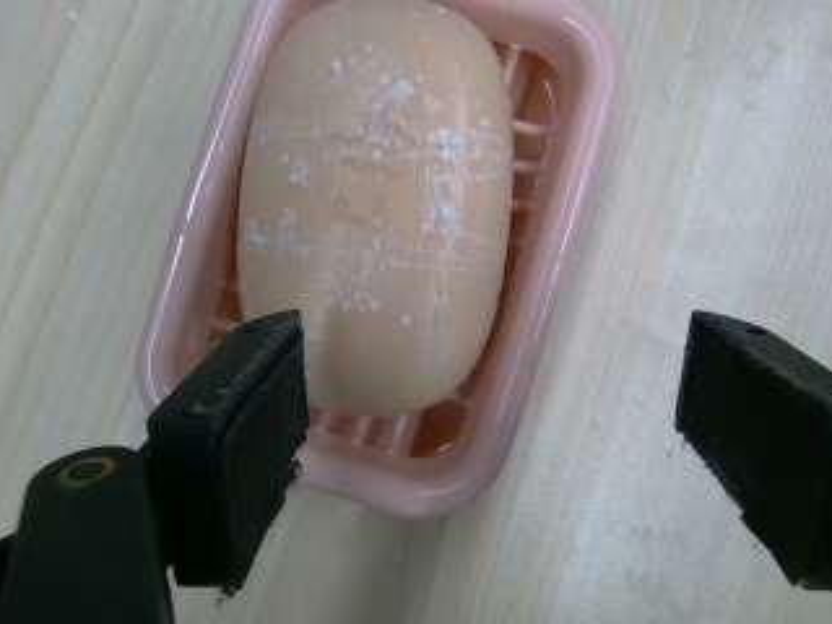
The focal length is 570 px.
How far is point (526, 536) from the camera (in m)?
0.15
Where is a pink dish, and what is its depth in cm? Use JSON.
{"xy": [412, 461], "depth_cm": 12.8}
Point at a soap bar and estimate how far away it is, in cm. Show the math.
Position in the image: (378, 172)
Endpoints: (240, 200), (507, 213)
Apparent size = √((507 - 240)² + (213 - 200)²) = 267 px
Real size ≈ 5.5 cm
Distance from the camera = focal length · real size / apparent size = 570 · 5.5 / 267 = 11.7 cm
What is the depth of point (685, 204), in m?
0.15
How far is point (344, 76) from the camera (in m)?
0.11
